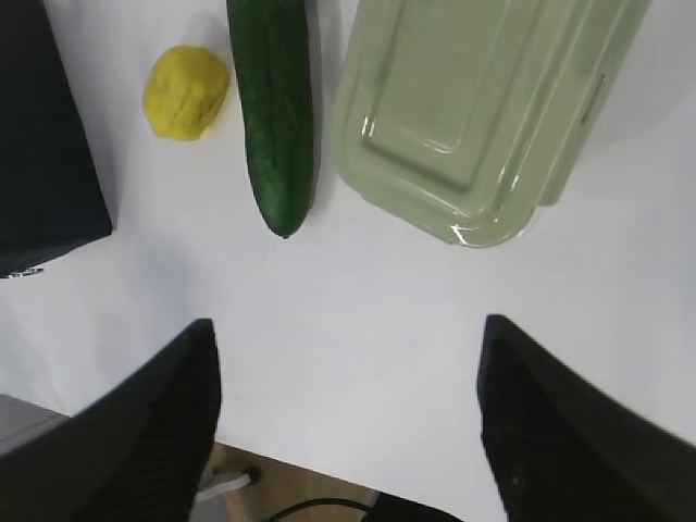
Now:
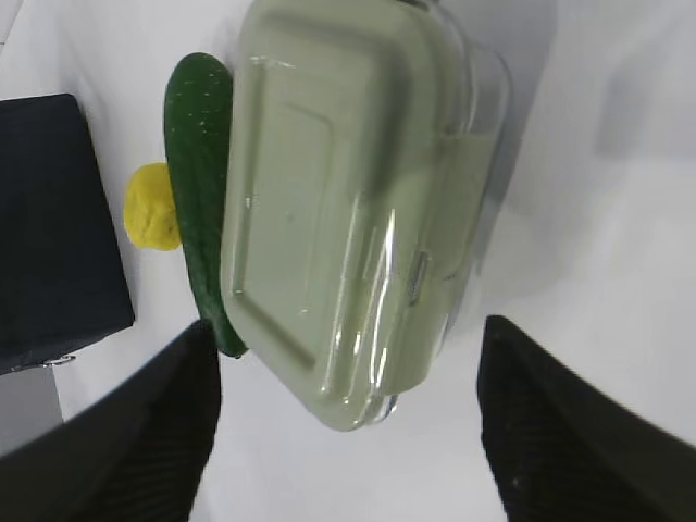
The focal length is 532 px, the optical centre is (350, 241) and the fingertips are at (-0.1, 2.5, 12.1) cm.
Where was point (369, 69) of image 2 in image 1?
out of view
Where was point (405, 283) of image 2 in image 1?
[582, 99]
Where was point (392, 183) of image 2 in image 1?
out of view
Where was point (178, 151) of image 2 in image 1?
[251, 20]
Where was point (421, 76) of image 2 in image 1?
out of view
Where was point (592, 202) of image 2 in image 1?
out of view
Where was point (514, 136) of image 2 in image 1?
out of view
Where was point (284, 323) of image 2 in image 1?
[425, 160]
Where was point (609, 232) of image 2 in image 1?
out of view
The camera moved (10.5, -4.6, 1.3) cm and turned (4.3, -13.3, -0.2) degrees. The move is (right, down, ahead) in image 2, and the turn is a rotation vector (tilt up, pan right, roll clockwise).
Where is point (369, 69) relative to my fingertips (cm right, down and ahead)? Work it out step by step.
Match in image 1: out of view, so can't triangulate
Depth ~ 13.9 cm
Right of the camera = (x - centre x) * depth / focal length = (369 - 350) * 13.9 / 532 = 0.5 cm
Down from the camera = (y - centre y) * depth / focal length = (69 - 241) * 13.9 / 532 = -4.5 cm
From the fingertips = (right, down, depth) - fingertips = (0.5, -4.5, 13.9) - (-0.1, 2.5, 12.1) = (0.6, -7.0, 1.8) cm
Is that point where the fingertips would close? no
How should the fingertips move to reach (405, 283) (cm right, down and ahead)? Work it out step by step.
Match in image 1: (582, 99)
Lens distortion: small
With the camera's turn undone = (582, 99) rotated by (-4.3, 13.3, 0.2) degrees = (743, 125)
Parallax in x = 743 - 405 = 338 px
Pixels from centre = 743 - 350 = 393 px
Depth = (focal length * move right - pixels from centre * move ahead) / parallax = (532 * 10.5 - 393 * 1.3) / 338 = (5586 - 510.9) / 338 = 5075.1 / 338 = 15.0 cm
Right of the camera = (x - centre x) * depth / focal length = (405 - 350) * 15.0 / 532 = 1.6 cm
Down from the camera = (y - centre y) * depth / focal length = (283 - 241) * 15.0 / 532 = 1.2 cm
From the fingertips = (right, down, depth) - fingertips = (1.6, 1.2, 15.0) - (-0.1, 2.5, 12.1) = (1.7, -1.3, 2.9) cm
Is that point where the fingertips would close? no
